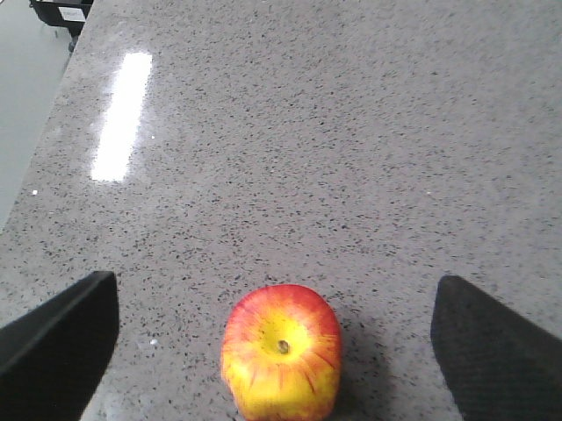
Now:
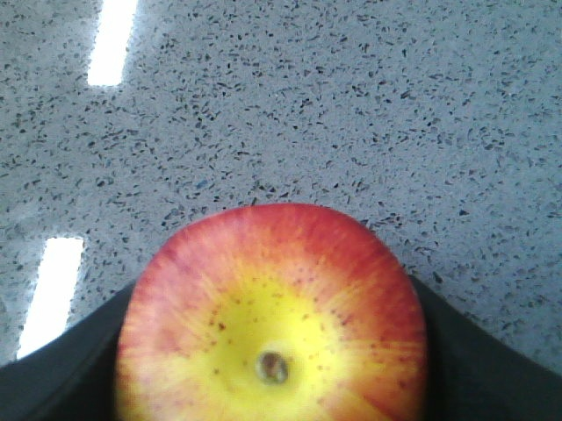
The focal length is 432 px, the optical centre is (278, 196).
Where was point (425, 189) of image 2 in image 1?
[355, 278]
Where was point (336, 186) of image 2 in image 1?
[309, 277]
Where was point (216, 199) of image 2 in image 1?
[246, 285]
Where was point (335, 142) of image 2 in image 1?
[308, 253]
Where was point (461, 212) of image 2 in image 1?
[374, 289]
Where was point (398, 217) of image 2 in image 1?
[341, 293]
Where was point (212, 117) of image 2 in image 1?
[242, 241]
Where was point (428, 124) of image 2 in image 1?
[357, 242]
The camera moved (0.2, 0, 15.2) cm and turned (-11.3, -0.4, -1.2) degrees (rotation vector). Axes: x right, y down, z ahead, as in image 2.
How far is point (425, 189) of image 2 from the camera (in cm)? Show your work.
In image 1: (355, 278)
Lens distortion: small
Without the rotation = (355, 278) rotated by (11.3, 0.4, 1.2) degrees = (356, 193)
Disparity in x = 356 − 425 = -69 px
Pixels from centre = 356 − 278 = 78 px
Depth = (focal length × move right − pixels from centre × move ahead) ÷ disparity = (432 × 0.2 − 78 × 15.2) ÷ (-69) = (86.4 − 1185.6) ÷ (-69) = -1099.2 ÷ (-69) = 15.9 cm
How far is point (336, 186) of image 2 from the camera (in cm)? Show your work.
In image 1: (309, 277)
Lens distortion: small
Without the rotation = (309, 277) rotated by (11.3, 0.4, 1.2) degrees = (311, 192)
Disparity in x = 311 − 336 = -25 px
Pixels from centre = 311 − 278 = 33 px
Depth = (focal length × move right − pixels from centre × move ahead) ÷ disparity = (432 × 0.2 − 33 × 15.2) ÷ (-25) = (86.4 − 501.6) ÷ (-25) = -415.2 ÷ (-25) = 16.6 cm
